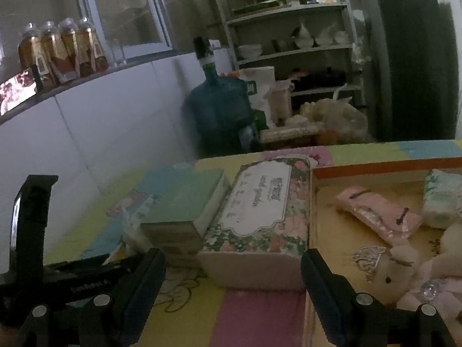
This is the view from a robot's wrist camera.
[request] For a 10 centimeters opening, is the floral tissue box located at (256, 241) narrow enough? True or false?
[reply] true
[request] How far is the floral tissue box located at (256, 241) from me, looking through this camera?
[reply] ~0.167 meters
